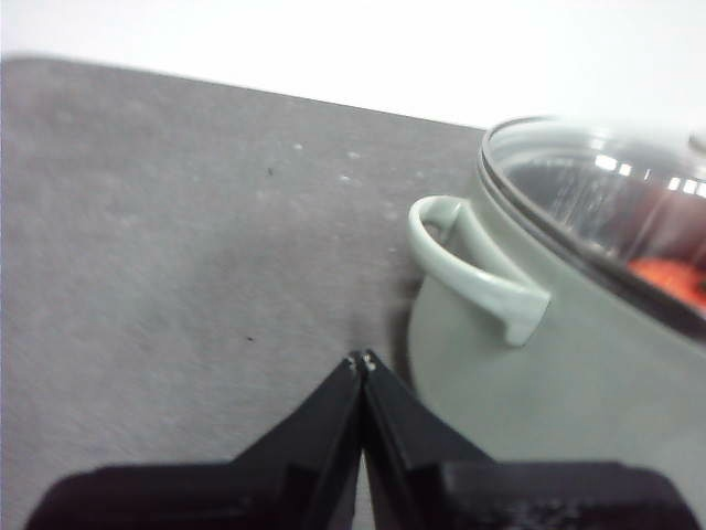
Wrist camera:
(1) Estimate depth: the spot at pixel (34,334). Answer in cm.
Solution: about 26.5 cm
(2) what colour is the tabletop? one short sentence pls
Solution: The tabletop is dark grey.
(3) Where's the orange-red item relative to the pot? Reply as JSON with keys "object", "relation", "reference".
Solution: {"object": "orange-red item", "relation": "in", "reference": "pot"}
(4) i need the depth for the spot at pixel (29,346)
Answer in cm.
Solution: about 25.8 cm
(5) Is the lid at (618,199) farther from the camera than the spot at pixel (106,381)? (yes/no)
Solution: yes
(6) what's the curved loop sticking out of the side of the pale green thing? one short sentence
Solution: It's the side handle of a pot.
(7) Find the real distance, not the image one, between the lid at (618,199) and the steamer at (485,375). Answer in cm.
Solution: about 18.3 cm
